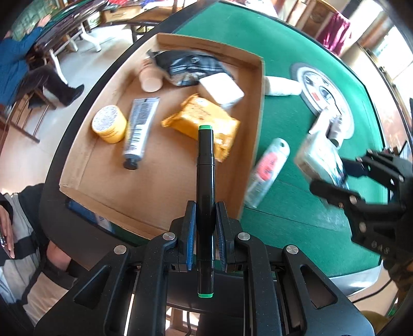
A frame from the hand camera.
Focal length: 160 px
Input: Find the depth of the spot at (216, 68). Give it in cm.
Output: 20.6
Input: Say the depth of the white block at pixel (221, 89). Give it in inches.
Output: 7.6
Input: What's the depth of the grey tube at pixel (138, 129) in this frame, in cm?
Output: 17.9
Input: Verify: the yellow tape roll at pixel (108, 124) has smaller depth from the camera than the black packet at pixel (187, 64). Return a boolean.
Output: True
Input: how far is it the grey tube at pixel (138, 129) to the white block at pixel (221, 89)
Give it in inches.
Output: 4.8
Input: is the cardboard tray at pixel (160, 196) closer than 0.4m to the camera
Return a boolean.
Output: True
